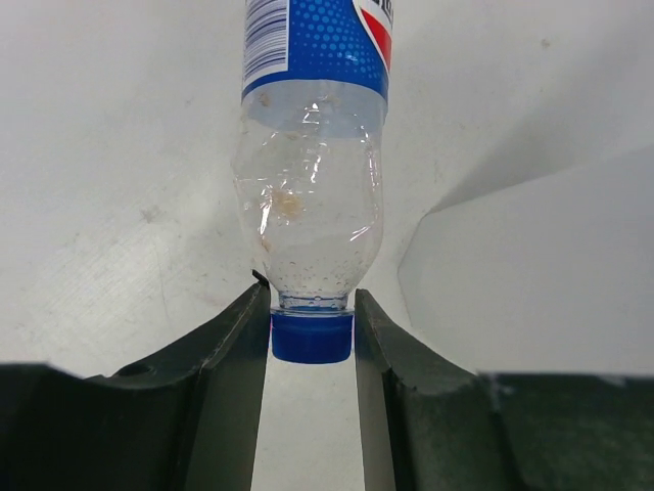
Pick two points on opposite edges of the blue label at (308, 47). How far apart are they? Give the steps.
Physical size ≈ 4.8 cm
Edges: (245, 47), (389, 49)
Size in pixels = √((389 − 245)² + (49 − 47)²) = 144 px
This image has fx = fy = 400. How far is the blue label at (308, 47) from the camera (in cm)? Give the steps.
Distance = focal length × physical size / size in pixels = 400 × 4.8 / 144 = 13.3 cm
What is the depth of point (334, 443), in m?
0.393
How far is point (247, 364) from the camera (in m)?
0.105
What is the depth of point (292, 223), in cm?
12.6
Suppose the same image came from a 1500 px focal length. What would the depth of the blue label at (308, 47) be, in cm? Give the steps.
Distance = focal length × physical size / size in pixels = 1500 × 4.8 / 144 = 50.0 cm
